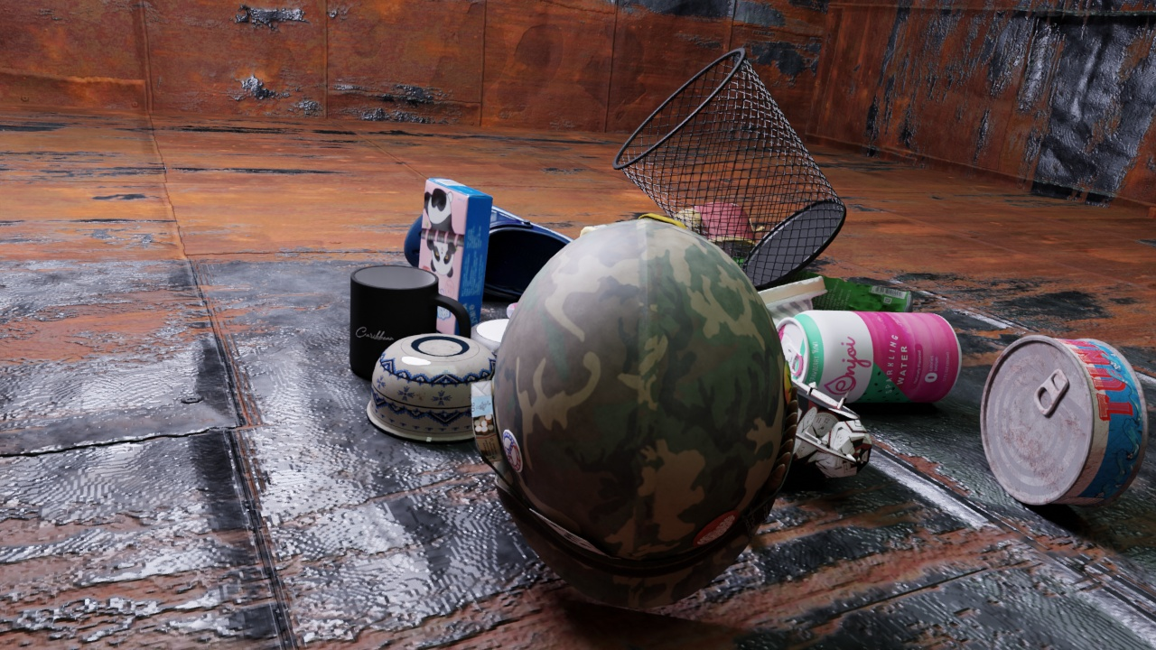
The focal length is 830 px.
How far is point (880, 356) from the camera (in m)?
0.76
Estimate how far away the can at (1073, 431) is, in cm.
63.9
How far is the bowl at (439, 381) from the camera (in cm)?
68.5
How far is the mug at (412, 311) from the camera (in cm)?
75.8
